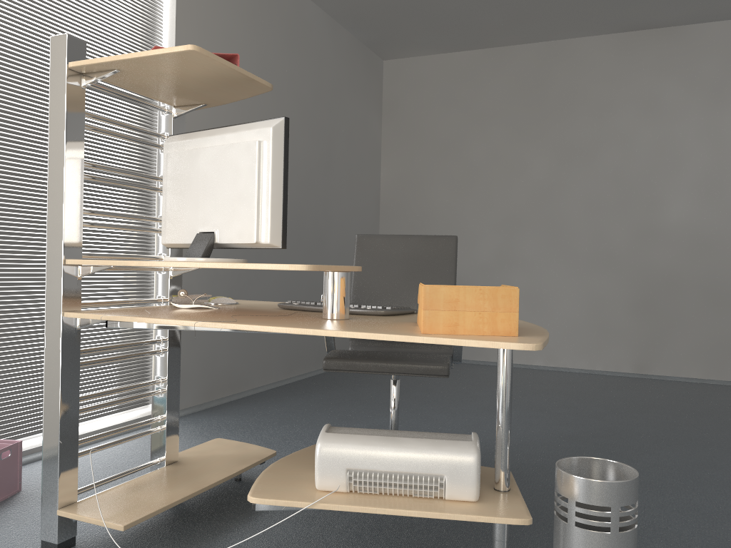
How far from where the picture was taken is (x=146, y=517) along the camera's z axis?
6.15ft

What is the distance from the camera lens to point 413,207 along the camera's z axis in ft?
20.6

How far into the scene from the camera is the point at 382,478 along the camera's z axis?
1.68 meters

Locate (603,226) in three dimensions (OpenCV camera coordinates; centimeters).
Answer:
(210, -42, 558)

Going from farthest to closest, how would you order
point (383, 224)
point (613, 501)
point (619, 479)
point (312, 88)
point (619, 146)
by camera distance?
point (383, 224) → point (619, 146) → point (312, 88) → point (619, 479) → point (613, 501)

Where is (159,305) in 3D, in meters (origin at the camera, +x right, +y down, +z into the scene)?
(-0.76, 0.12, 2.35)

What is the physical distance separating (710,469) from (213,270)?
2.89 m

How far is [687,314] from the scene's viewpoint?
5.31m

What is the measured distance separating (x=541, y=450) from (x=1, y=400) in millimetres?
2498

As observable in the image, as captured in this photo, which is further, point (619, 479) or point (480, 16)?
point (480, 16)

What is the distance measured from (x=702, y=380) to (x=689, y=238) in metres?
1.18

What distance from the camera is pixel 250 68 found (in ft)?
14.0

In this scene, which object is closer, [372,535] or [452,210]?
[372,535]

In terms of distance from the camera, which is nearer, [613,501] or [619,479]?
[613,501]

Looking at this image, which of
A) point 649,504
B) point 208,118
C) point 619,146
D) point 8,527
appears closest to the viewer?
point 8,527

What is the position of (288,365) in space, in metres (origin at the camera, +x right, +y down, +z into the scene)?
(-0.59, 0.70, 4.82)

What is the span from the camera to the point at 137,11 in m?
3.40

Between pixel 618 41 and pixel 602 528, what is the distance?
16.1 feet

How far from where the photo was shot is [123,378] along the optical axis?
3.38 metres

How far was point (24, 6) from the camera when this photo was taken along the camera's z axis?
9.13 ft

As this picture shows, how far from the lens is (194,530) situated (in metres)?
2.10

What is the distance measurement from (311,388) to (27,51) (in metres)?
2.78

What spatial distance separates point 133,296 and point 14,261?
28.8 inches
